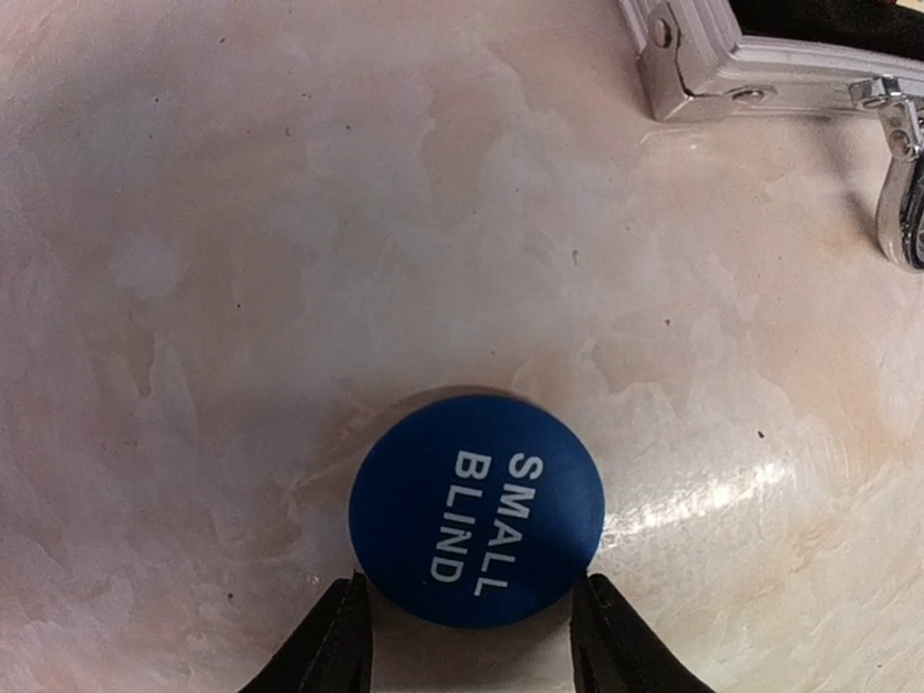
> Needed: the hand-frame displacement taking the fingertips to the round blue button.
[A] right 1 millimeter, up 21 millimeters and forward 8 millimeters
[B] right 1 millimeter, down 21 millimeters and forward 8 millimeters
[A] right 1 millimeter, up 21 millimeters and forward 8 millimeters
